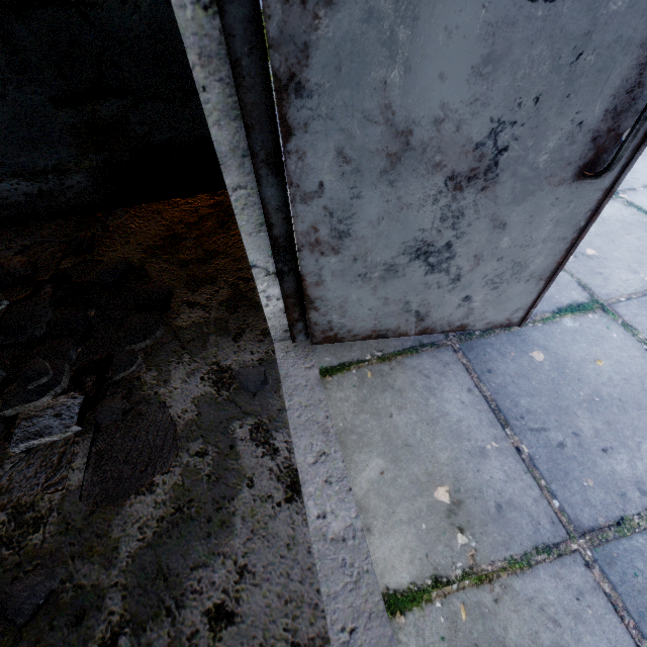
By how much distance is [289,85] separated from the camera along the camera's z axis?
858 millimetres

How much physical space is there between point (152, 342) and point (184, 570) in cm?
114

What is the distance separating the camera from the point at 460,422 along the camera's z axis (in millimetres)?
1575

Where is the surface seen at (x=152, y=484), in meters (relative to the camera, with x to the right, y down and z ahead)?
(-0.73, 0.69, 1.38)

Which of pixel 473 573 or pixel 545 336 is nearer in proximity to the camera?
pixel 473 573

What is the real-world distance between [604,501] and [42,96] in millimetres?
3842

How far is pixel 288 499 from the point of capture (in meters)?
1.31

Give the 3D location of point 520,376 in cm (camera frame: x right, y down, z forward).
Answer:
(104, 28, 171)

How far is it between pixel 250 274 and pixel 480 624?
202 cm

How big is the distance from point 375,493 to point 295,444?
0.40 m

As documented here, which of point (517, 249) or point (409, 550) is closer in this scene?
point (409, 550)

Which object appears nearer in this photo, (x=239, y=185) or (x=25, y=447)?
(x=239, y=185)

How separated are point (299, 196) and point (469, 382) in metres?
1.28

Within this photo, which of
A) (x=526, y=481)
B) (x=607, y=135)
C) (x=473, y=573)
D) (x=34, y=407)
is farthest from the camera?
(x=34, y=407)

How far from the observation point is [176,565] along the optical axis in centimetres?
120

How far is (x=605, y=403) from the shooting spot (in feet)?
5.23

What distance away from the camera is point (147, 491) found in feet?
4.47

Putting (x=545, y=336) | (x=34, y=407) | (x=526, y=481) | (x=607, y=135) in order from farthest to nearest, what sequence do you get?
1. (x=545, y=336)
2. (x=34, y=407)
3. (x=526, y=481)
4. (x=607, y=135)

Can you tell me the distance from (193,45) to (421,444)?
5.41 feet

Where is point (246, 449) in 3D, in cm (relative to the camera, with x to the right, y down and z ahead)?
(-35, 56, 145)

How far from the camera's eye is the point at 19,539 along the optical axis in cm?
128

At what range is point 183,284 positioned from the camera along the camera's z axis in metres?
2.15

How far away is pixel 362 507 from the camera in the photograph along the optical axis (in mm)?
1368
